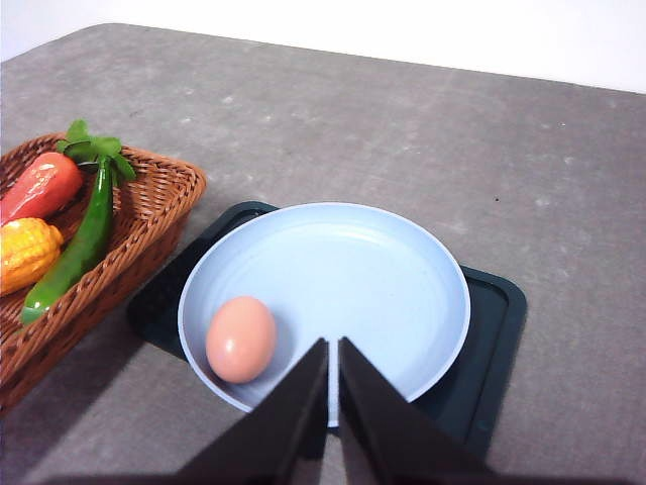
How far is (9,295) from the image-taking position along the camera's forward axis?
0.34 m

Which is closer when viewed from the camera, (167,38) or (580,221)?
(580,221)

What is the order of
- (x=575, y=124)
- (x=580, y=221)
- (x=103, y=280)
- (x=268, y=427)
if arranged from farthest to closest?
(x=575, y=124)
(x=580, y=221)
(x=103, y=280)
(x=268, y=427)

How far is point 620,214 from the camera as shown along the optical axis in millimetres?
415

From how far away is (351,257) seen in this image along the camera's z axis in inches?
14.61

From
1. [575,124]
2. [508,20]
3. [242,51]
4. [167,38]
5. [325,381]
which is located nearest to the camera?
[325,381]

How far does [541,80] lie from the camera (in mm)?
623

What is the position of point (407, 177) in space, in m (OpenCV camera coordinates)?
(0.078, -0.066, 0.470)

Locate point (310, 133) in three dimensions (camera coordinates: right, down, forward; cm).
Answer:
(-2.5, -12.8, 54.2)

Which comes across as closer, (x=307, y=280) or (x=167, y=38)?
(x=307, y=280)

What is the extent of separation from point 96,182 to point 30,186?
0.160ft

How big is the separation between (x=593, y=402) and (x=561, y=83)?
0.48m

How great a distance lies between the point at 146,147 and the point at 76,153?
0.14 metres

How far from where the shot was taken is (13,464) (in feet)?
0.88

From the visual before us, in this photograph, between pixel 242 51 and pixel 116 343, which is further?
pixel 242 51

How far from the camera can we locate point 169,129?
1.837 feet

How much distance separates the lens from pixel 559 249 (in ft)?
1.27

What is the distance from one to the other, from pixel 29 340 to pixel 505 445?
277 mm

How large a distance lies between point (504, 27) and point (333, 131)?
27.7cm

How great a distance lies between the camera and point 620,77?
22.97 inches

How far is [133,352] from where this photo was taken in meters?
0.32

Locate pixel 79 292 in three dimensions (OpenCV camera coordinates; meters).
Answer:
(-0.154, 0.031, 0.280)

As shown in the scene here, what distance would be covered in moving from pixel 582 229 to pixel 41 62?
2.676 feet
